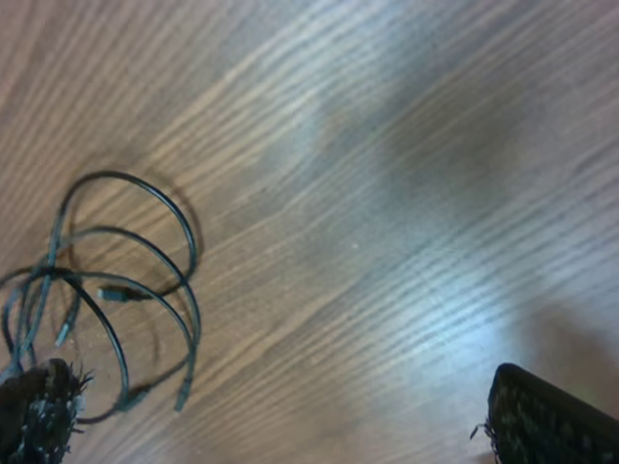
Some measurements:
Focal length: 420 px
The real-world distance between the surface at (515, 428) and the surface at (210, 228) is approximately 10.0 inches.
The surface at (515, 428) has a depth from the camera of 3.5 inches.
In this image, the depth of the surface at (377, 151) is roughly 10.5 inches.
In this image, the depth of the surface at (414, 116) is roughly 10.0 inches.
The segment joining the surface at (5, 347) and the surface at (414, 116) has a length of 17.3 inches.
